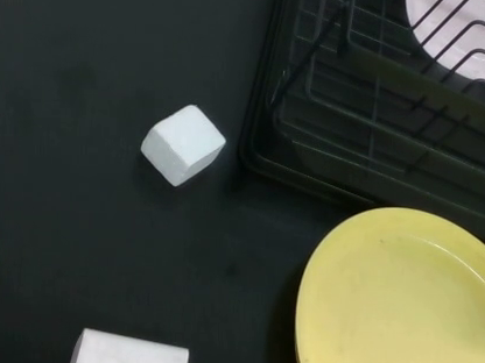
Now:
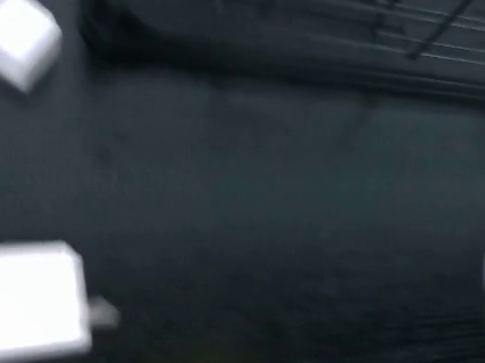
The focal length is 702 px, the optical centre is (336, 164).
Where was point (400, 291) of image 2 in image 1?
out of view
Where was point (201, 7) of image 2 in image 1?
[353, 155]
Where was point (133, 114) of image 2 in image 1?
[271, 240]
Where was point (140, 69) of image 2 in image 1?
[286, 199]
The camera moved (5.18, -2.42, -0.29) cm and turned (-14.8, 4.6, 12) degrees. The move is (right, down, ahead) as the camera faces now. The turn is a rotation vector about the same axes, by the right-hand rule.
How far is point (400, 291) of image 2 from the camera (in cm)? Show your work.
In image 1: out of view, so can't triangulate
Depth ≈ 48.6 cm
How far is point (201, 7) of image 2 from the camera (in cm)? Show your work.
In image 1: (353, 155)
Lens distortion: small
Corrected for the turn = (353, 155) rotated by (14.8, -4.6, -12) degrees = (274, -27)
Disparity in x = 274 − 201 = 73 px
Pixels from centre = 274 − 336 = -62 px
Depth = (focal length × move right − pixels from centre × move ahead) ÷ disparity = (702 × 5.18 − (-62) × (-0.29)) ÷ 73 = (3636.36 − 17.98) ÷ 73 = 3618.38 ÷ 73 = 49.6 cm
